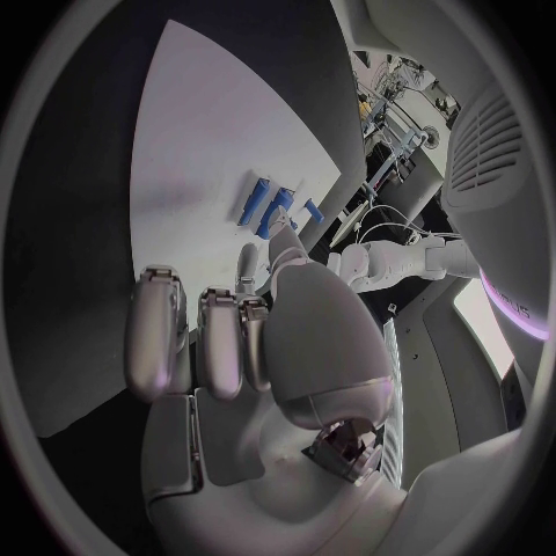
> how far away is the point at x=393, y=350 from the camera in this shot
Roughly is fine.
86 inches
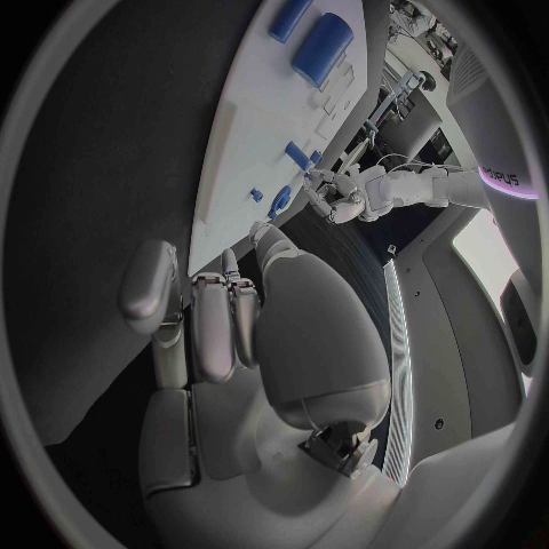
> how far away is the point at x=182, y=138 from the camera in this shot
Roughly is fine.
3 inches
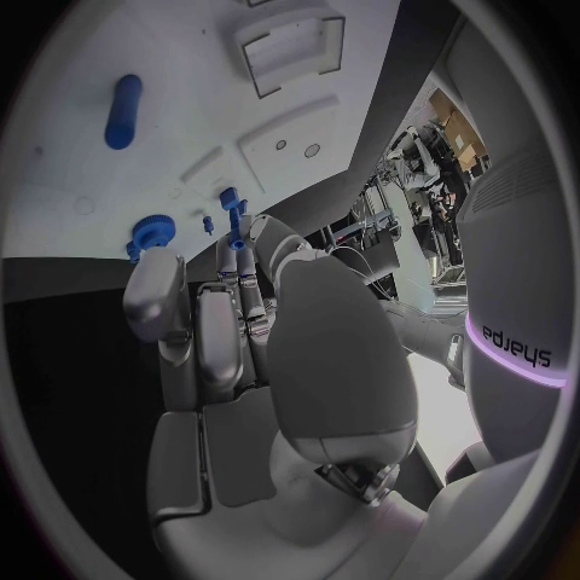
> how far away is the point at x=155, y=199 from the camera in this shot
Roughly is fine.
5 inches
